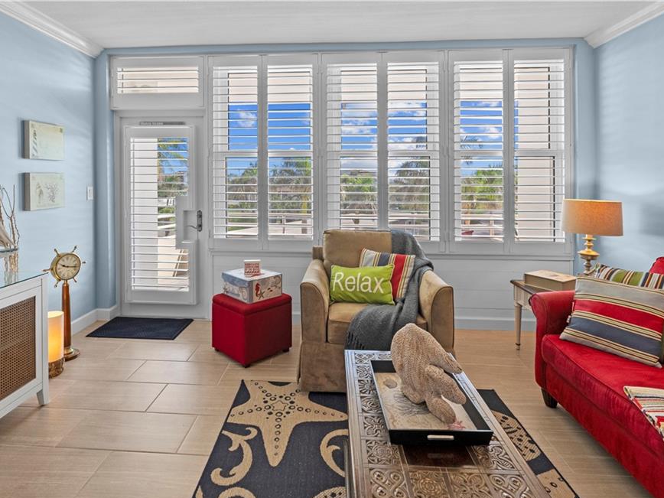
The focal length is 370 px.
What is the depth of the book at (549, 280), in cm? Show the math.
Edges: (523, 276), (574, 286)
Actual span ≈ 40.6 cm
Span in the image = √((574 − 523)² + (286 − 276)²) = 52 px
Distance from the camera = focal length × actual span / span in the image = 370 × 40.6 / 52 = 288.9 cm
